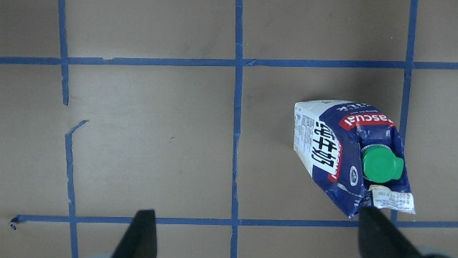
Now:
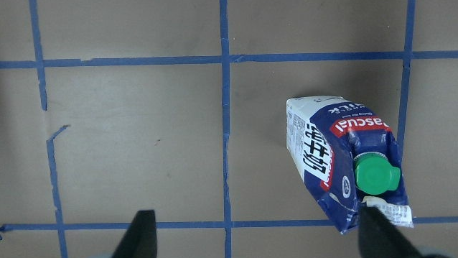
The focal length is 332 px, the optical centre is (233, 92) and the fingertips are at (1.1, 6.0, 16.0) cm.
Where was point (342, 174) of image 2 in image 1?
[350, 165]
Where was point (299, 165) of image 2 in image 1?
[307, 162]
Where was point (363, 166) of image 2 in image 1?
[370, 157]
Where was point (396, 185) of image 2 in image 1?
[400, 174]
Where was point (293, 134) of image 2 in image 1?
[301, 133]
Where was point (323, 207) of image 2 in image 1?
[331, 197]
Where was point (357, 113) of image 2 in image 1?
[364, 110]
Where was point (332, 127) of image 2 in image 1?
[341, 122]
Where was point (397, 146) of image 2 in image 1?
[400, 140]
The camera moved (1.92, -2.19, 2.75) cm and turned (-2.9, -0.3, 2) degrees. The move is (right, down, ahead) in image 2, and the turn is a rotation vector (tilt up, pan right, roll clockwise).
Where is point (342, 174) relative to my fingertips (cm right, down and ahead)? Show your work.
Match in image 1: (350, 165)
Lens distortion: small
Corrected for the turn = (350, 165) rotated by (2.9, 0.3, -2) degrees = (353, 144)
Parallax in y = 144 - 174 = -30 px
Pixels from centre = 144 - 92 = 52 px
Depth = (focal length × move down - pixels from centre × move ahead) / parallax = (332 × (-2.19) - 52 × 2.75) / (-30) = (-727.08 - 143) / (-30) = -870.08 / (-30) = 29.0 cm
Right of the camera = (x - centre x) × depth / focal length = (342 - 233) × 29.0 / 332 = 9.5 cm
Down from the camera = (y - centre y) × depth / focal length = (174 - 92) × 29.0 / 332 = 7.2 cm
Offset = (right, down, depth) - fingertips = (9.5, 7.2, 29.0) - (1.1, 6.0, 16.0) = (8.4, 1.2, 13.0) cm
If I closed now, would that point be between the fingertips? no
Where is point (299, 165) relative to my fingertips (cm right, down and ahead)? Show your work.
Match in image 1: (307, 162)
Lens distortion: small
Corrected for the turn = (307, 162) rotated by (2.9, 0.3, -2) degrees = (310, 142)
Parallax in y = 142 - 165 = -23 px
Pixels from centre = 142 - 92 = 50 px
Depth = (focal length × move down - pixels from centre × move ahead) / parallax = (332 × (-2.19) - 50 × 2.75) / (-23) = (-727.08 - 137.5) / (-23) = -864.58 / (-23) = 37.6 cm
Right of the camera = (x - centre x) × depth / focal length = (299 - 233) × 37.6 / 332 = 7.5 cm
Down from the camera = (y - centre y) × depth / focal length = (165 - 92) × 37.6 / 332 = 8.3 cm
Offset = (right, down, depth) - fingertips = (7.5, 8.3, 37.6) - (1.1, 6.0, 16.0) = (6.4, 2.3, 21.6) cm
If I closed now, would that point be between the fingertips? no
